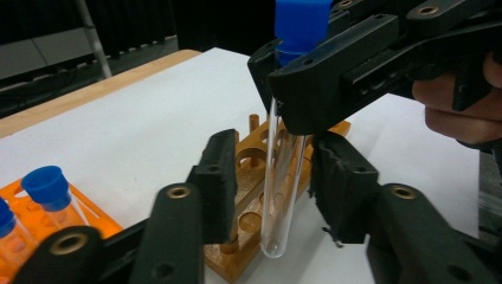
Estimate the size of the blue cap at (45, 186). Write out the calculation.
Physical span ≈ 2.2 cm
Endpoints: (36, 169), (58, 209)
Apparent span = √((58 − 36)² + (209 − 169)²) = 46 px
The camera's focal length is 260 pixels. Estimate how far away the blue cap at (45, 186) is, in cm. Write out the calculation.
Distance from the camera = focal length × physical span / apparent span = 260 × 2.2 / 46 = 12.4 cm
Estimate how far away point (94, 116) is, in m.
0.367
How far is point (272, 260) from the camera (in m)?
0.207
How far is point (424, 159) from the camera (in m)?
0.305
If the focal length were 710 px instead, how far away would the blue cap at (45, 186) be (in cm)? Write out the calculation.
Distance from the camera = focal length × physical span / apparent span = 710 × 2.2 / 46 = 34.0 cm
